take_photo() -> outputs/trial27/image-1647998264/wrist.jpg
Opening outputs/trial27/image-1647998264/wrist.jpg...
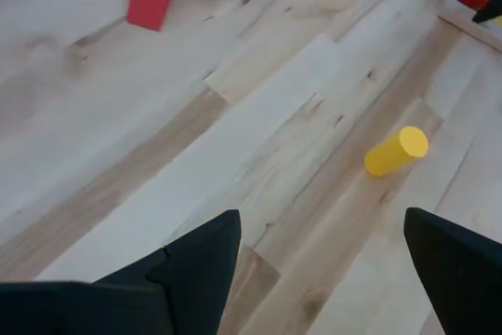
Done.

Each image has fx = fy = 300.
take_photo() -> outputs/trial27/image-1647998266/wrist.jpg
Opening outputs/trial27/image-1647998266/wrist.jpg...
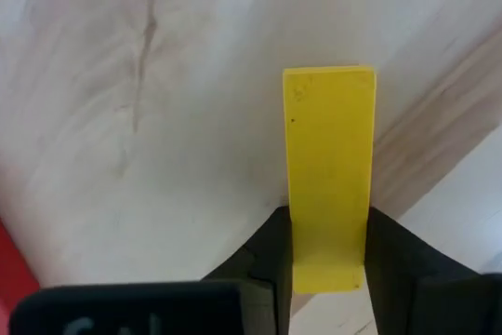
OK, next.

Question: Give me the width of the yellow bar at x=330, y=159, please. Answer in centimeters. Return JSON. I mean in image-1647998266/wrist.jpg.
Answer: {"result_cm": 2.4}

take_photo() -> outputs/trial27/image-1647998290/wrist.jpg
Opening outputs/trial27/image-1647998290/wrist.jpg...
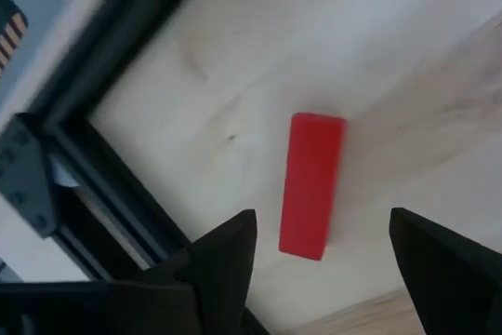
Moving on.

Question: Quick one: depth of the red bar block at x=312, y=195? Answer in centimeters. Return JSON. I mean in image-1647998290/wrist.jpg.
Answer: {"result_cm": 15.2}

